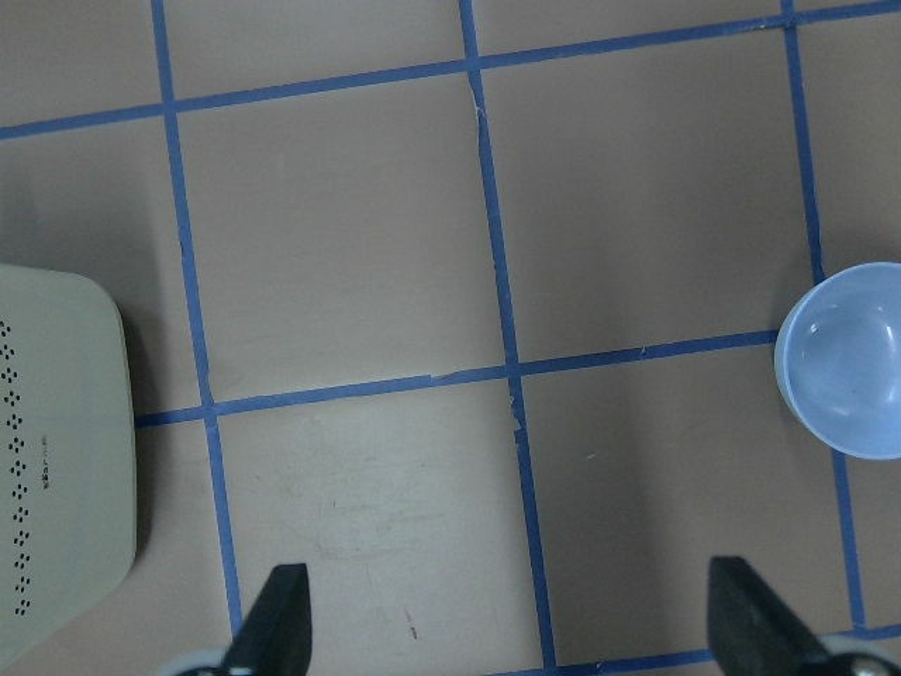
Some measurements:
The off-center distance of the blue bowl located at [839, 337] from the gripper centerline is 0.28 m to the right.
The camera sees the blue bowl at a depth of 0.49 m.
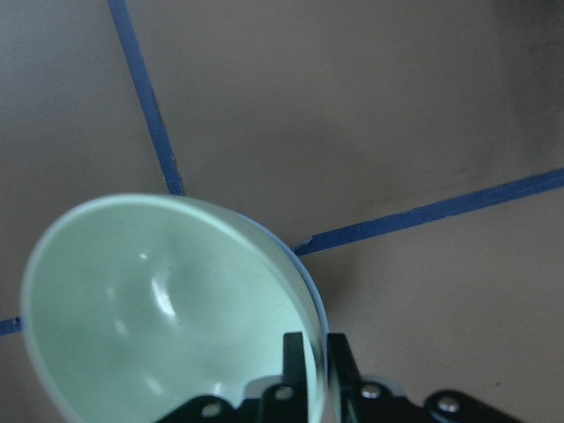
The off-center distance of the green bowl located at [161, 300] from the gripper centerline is 0.07 m to the left.
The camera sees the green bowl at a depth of 0.19 m.
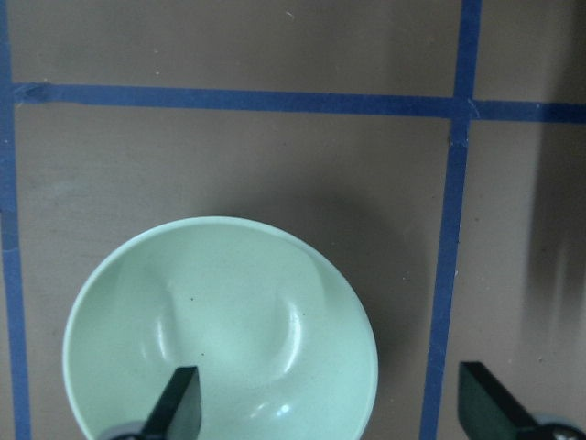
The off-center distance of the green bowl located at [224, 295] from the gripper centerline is 0.05 m to the left.
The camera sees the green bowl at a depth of 0.23 m.
